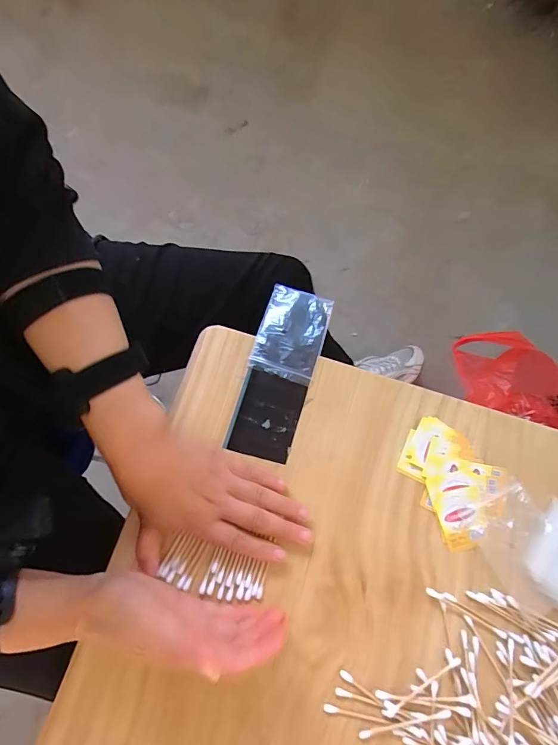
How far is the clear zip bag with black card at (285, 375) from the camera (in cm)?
38.7
